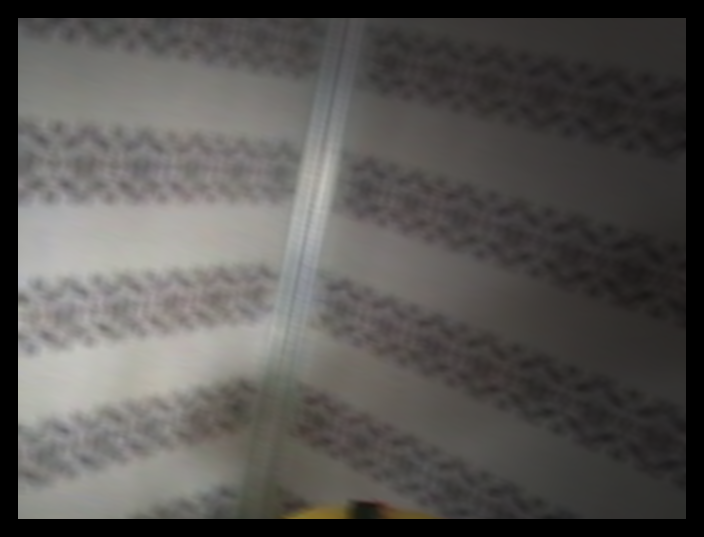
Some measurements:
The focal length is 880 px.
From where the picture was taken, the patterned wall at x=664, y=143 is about twenty-nine inches away.
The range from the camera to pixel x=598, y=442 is thirty-one inches.
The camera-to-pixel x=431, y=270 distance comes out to thirty-five inches.
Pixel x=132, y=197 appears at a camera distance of thirty-one inches.
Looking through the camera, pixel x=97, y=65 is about twenty-nine inches away.
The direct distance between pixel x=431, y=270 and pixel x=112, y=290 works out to twelve inches.
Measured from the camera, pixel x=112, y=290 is thirty-two inches away.
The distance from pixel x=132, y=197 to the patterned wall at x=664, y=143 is nineteen inches.
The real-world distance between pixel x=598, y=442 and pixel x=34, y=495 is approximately twenty inches.
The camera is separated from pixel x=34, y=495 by thirty-two inches.
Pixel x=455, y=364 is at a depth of thirty-five inches.
